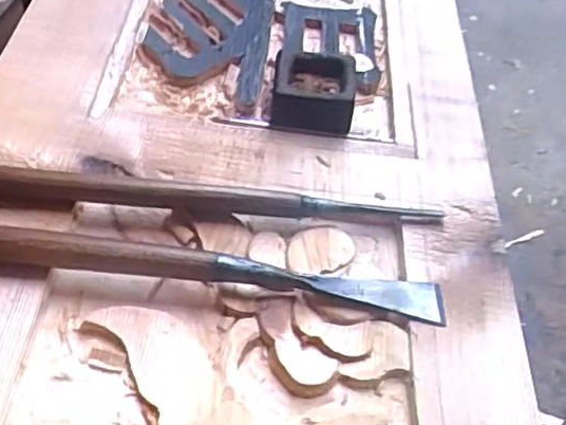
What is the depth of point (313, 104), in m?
0.378
